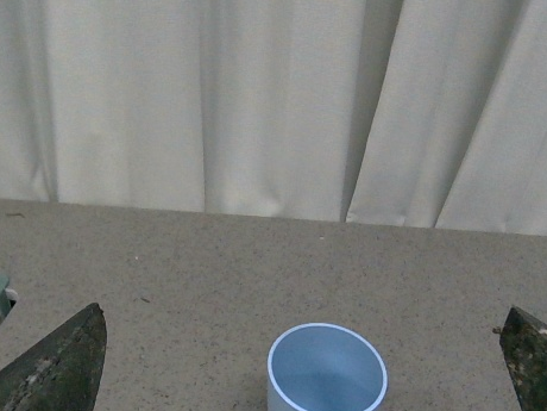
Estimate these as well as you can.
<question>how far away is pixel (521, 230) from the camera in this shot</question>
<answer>67.6 cm</answer>
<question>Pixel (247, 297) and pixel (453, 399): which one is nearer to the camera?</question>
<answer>pixel (453, 399)</answer>
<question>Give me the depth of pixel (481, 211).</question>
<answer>65.1 cm</answer>
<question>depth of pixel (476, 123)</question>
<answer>60.4 cm</answer>
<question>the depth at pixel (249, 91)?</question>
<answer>58.6 cm</answer>
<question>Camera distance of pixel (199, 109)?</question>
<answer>59.0 cm</answer>
